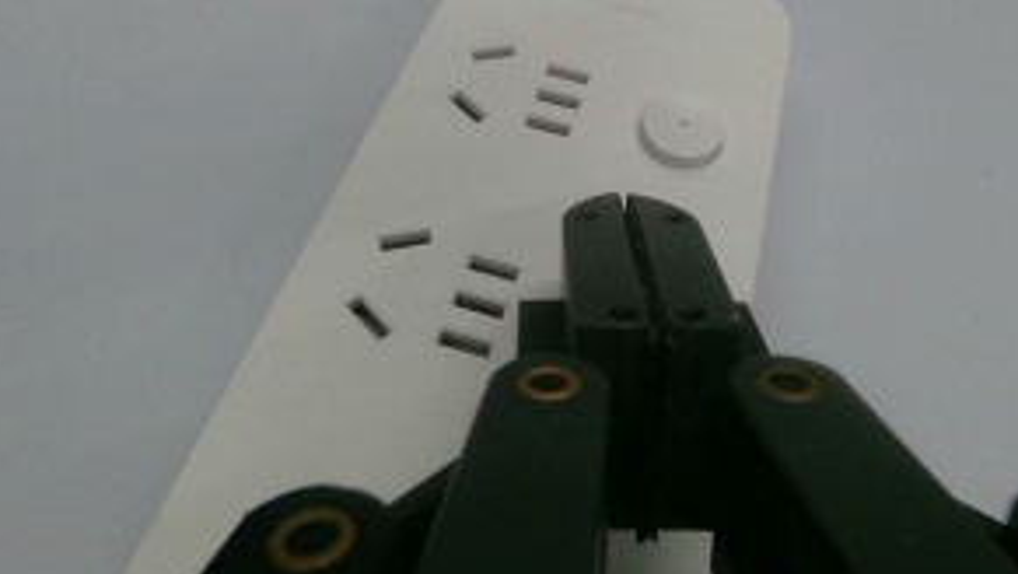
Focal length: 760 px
Give the horizontal direction the round button has to move in to be centred in the image. Answer in JSON.
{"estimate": "left"}
Is the width of the round button under 3 centimetres? Answer in JSON.
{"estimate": true}
